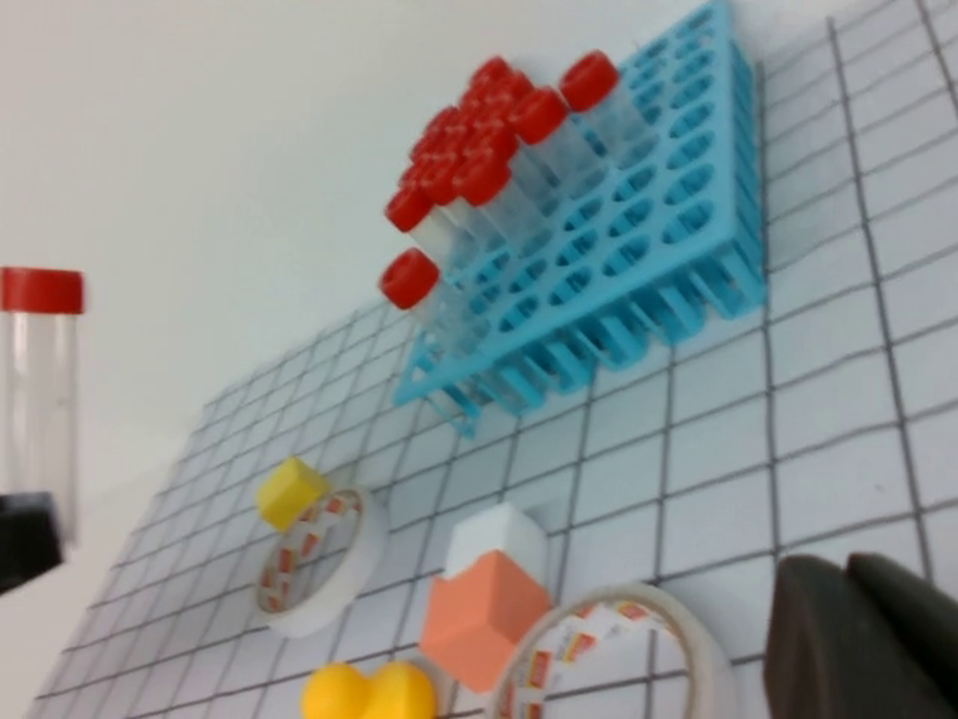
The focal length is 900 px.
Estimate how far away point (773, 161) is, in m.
0.47
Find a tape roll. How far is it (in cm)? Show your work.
Location: (297, 613)
Edge pixels: (266, 623), (375, 504)
Apparent span = sqrt((375 - 266)^2 + (623 - 504)^2) = 161 px
Actual span: about 8.4 cm
Depth = focal length * actual span / apparent span = 900 * 8.4 / 161 = 47.0 cm
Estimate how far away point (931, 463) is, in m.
0.29
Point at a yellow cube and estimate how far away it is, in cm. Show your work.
Location: (294, 486)
Edge pixels: (263, 518), (313, 468)
Apparent span = sqrt((313 - 263)^2 + (518 - 468)^2) = 71 px
Actual span: about 4.1 cm
Depth = focal length * actual span / apparent span = 900 * 4.1 / 71 = 52.0 cm
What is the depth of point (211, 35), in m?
0.63
